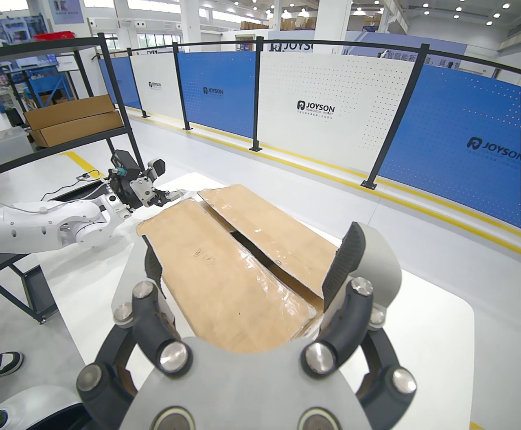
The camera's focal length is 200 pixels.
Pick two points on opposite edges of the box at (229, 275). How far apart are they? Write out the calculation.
Actual size ≈ 23.4 cm
Endpoints: (177, 303), (312, 231)
Size in pixels = √((312 - 177)² + (303 - 231)²) = 153 px
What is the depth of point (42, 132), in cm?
62.6
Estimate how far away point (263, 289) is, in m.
0.25
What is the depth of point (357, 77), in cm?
169.9
